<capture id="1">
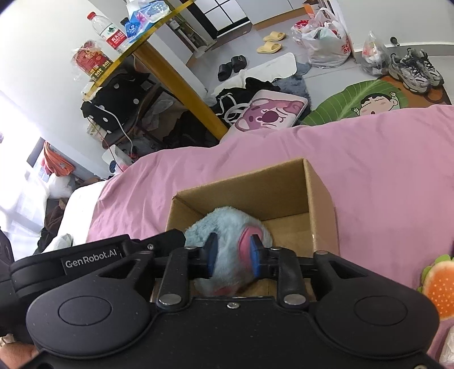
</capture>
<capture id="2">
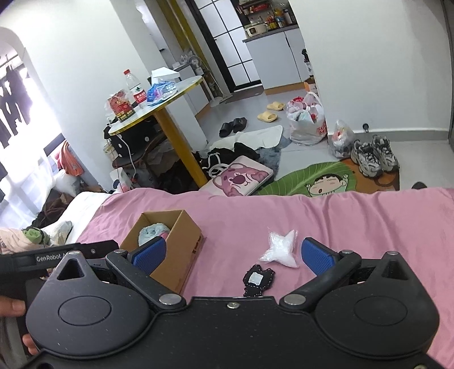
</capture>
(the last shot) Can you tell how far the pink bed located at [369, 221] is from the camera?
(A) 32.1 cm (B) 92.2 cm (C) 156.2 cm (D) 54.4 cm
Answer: A
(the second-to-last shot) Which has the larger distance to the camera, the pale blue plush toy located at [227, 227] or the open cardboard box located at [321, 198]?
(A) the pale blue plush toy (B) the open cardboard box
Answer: A
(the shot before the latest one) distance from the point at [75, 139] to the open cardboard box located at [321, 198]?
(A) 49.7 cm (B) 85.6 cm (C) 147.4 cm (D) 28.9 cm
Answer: C
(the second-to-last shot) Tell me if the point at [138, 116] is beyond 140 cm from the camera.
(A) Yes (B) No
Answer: B
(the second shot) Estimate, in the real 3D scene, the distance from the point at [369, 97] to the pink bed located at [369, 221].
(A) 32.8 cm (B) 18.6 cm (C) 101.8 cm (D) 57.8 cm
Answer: C
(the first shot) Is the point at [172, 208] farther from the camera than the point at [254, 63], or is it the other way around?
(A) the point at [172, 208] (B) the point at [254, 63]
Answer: B
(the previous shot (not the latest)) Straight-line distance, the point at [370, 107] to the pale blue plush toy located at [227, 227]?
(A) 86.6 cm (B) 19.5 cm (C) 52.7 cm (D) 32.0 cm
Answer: A
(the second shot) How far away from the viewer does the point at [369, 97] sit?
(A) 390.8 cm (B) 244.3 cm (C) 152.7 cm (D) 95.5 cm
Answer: D
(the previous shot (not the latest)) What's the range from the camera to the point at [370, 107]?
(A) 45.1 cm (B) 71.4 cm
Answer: B
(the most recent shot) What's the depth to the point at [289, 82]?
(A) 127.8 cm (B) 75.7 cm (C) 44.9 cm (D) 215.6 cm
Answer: D
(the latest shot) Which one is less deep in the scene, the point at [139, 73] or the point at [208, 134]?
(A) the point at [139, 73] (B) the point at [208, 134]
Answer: A
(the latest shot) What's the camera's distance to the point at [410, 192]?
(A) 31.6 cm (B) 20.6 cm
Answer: A
